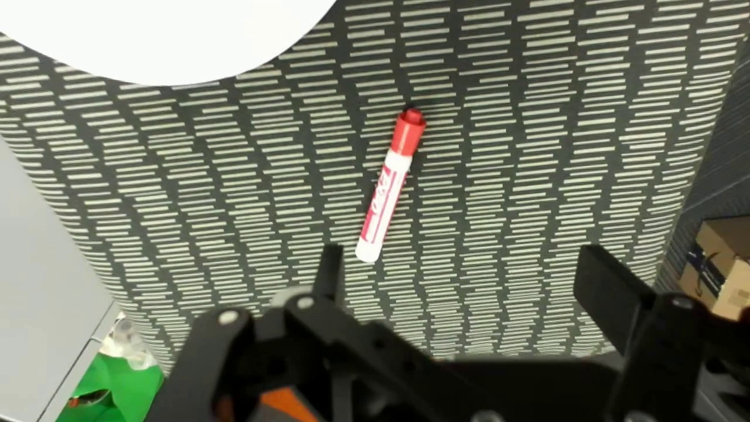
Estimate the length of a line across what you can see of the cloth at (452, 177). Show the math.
Physical size: about 46.5 cm
Endpoints: (40, 191), (697, 170)
Apparent size = sqrt((697 - 40)^2 + (191 - 170)^2) = 657 px
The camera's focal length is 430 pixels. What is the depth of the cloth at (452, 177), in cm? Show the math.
Distance from the camera = focal length * physical size / apparent size = 430 * 46.5 / 657 = 30.4 cm
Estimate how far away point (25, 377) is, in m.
0.630
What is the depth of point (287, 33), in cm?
23.8
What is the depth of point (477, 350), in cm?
42.0
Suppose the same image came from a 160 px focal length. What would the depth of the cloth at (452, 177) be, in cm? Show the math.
Distance from the camera = focal length * physical size / apparent size = 160 * 46.5 / 657 = 11.3 cm
